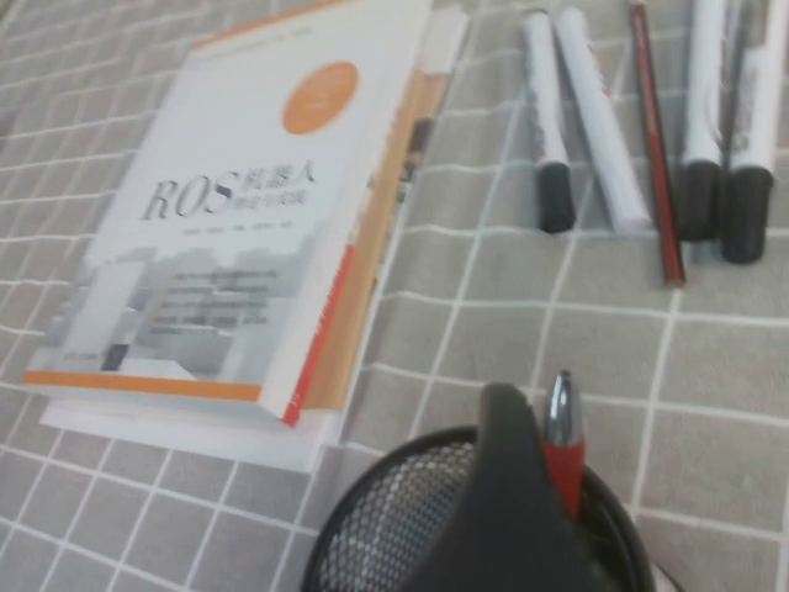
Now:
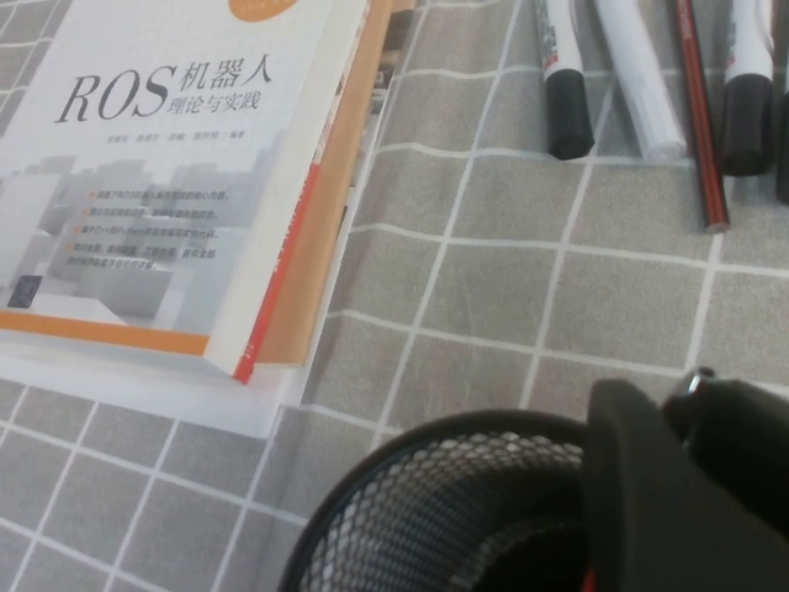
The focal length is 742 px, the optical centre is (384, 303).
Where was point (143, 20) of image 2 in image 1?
[212, 135]
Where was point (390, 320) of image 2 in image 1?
[412, 370]
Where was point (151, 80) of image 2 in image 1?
[218, 183]
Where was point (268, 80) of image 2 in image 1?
[311, 180]
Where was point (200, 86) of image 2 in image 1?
[257, 187]
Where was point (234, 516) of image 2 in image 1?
[284, 539]
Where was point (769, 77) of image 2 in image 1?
[717, 162]
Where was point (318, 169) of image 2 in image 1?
[353, 249]
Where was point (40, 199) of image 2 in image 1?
[128, 282]
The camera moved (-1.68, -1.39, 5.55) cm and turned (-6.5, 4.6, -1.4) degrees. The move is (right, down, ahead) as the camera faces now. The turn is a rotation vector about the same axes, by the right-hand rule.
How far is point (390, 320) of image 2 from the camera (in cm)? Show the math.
Same point in image 1: (412, 370)
Lens distortion: small
With the camera's turn undone = (412, 370) rotated by (6.5, -4.6, 1.4) degrees = (352, 286)
Parallax in x = 352 - 390 = -38 px
Pixels from centre = 352 - 384 = -32 px
Depth = (focal length * move right - pixels from centre * move ahead) / parallax = (742 * (-1.68) - (-32) * 5.55) / (-38) = (-1246.56 - (-177.6)) / (-38) = -1068.96 / (-38) = 28.1 cm
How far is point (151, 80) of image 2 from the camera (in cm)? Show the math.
Same point in image 1: (218, 183)
Lens distortion: small
With the camera's turn undone = (218, 183) rotated by (6.5, -4.6, 1.4) degrees = (153, 86)
Parallax in y = 86 - 80 = 6 px, too small to triangulate
Depth by eye ~ 33.8 cm
